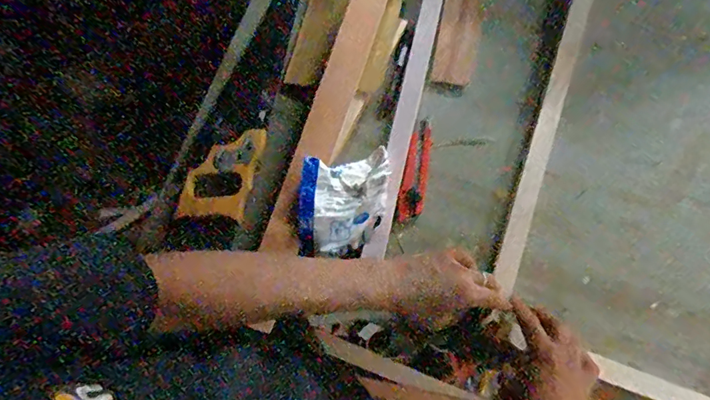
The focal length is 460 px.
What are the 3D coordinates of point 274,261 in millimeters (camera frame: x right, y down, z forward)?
(-80, 61, 454)

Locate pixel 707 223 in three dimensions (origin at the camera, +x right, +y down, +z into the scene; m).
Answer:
(0.471, 0.031, 0.618)

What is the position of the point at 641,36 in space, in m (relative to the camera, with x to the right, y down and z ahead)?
(0.426, -0.243, 0.686)

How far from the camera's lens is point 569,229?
60.7cm

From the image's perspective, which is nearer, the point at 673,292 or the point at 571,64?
the point at 673,292

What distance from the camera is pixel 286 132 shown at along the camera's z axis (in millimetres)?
642

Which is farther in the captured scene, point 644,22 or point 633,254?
point 644,22

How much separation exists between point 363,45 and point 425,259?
1.043 feet

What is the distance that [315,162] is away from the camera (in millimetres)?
572

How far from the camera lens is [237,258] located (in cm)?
43.1

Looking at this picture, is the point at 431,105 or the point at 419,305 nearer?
the point at 419,305

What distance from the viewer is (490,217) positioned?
23.76 inches

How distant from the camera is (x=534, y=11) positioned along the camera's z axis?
2.288 ft

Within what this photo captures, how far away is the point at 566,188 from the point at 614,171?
0.250 feet

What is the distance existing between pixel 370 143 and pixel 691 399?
1.632 ft

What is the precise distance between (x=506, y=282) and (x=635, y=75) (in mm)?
370

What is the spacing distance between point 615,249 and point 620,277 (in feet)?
0.117

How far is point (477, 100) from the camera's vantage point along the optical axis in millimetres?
656

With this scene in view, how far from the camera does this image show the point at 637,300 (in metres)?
0.588

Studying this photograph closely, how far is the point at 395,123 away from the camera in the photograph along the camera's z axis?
0.627 meters

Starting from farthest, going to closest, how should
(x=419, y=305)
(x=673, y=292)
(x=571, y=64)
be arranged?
1. (x=571, y=64)
2. (x=673, y=292)
3. (x=419, y=305)

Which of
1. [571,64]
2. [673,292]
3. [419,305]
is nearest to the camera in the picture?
[419,305]

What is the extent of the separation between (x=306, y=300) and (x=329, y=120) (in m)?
0.267
